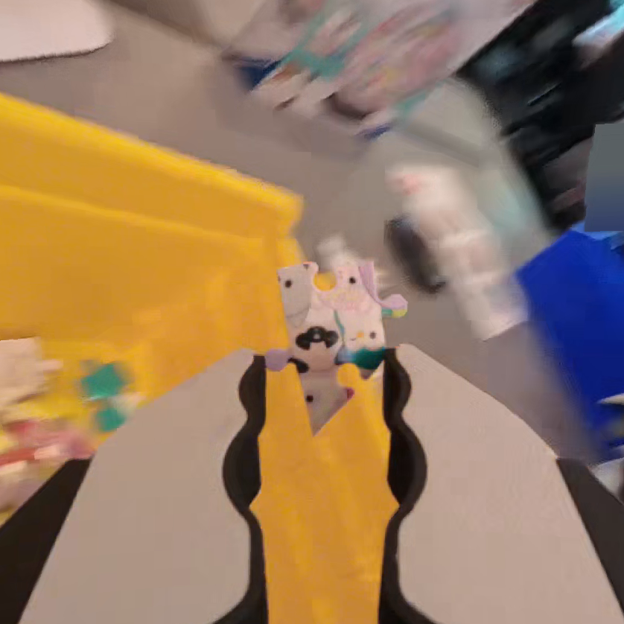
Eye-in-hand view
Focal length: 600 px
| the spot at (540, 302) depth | 0.750 m |
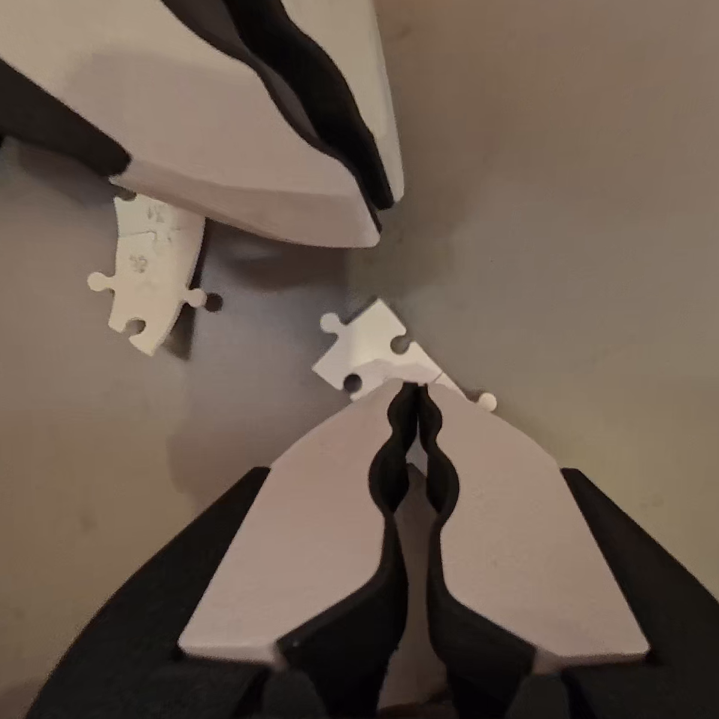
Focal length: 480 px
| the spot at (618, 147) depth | 0.139 m |
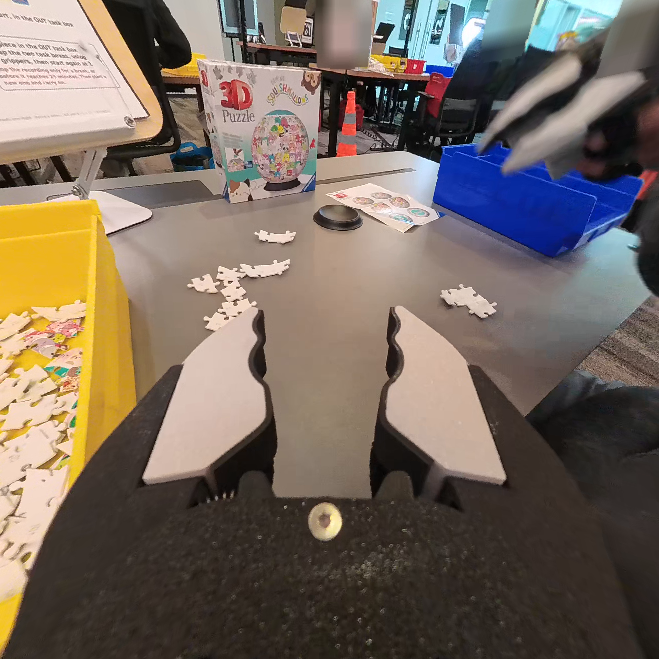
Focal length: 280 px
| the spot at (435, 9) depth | 4.257 m |
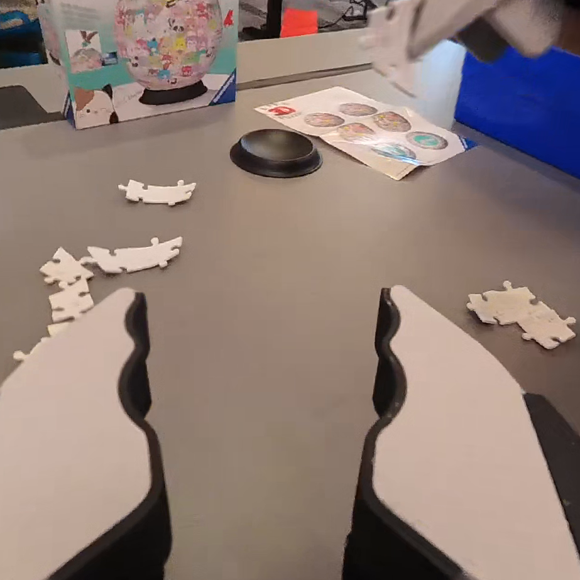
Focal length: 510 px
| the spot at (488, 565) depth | 0.062 m |
